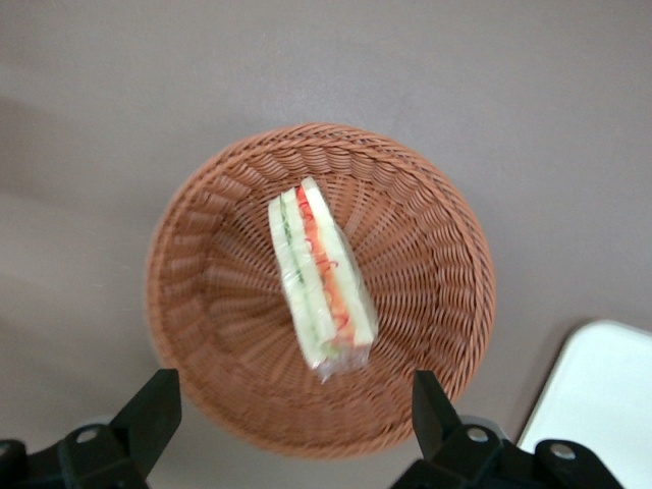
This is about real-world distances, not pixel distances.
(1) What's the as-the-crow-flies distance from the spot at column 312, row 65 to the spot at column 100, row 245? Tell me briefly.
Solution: 10.2 inches
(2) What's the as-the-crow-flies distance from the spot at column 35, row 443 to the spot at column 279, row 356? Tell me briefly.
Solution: 11.3 inches
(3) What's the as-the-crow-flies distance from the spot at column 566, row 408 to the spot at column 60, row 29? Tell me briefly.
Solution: 23.4 inches
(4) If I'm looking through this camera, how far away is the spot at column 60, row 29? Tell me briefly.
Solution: Maybe 13.5 inches.
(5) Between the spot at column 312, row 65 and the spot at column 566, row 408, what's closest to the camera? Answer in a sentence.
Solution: I'd say the spot at column 312, row 65.
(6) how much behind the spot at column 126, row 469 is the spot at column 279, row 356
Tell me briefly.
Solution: Looks like 11.7 inches.
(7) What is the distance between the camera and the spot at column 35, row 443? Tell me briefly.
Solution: Roughly 16.5 inches.
